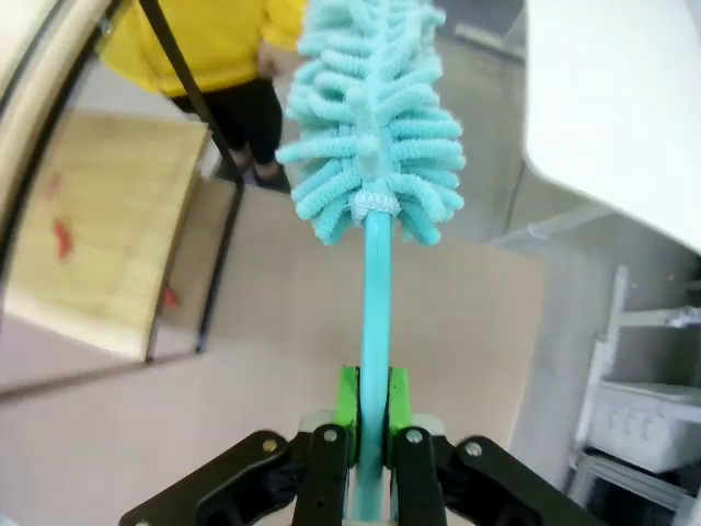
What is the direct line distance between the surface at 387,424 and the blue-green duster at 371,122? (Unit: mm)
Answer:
101
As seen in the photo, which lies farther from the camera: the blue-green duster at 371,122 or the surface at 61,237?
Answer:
surface at 61,237
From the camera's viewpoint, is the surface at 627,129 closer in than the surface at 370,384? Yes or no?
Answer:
No
